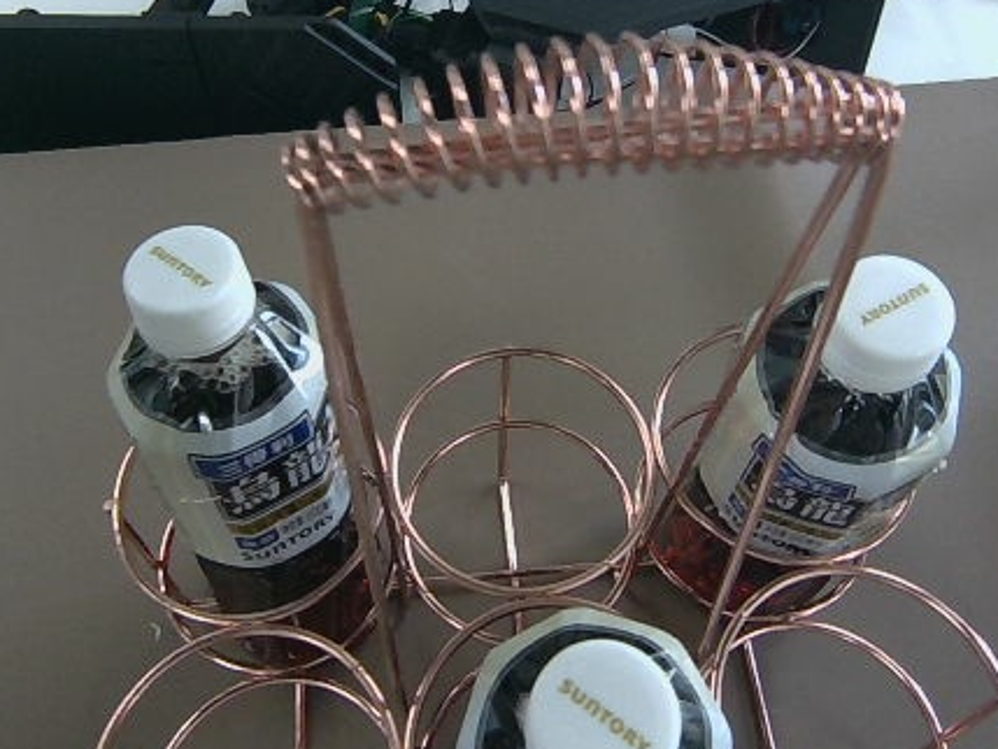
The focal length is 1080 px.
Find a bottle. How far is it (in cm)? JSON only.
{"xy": [596, 733], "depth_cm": 21.9}
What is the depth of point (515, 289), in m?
0.529
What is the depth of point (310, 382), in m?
0.306
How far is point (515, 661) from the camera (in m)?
0.256
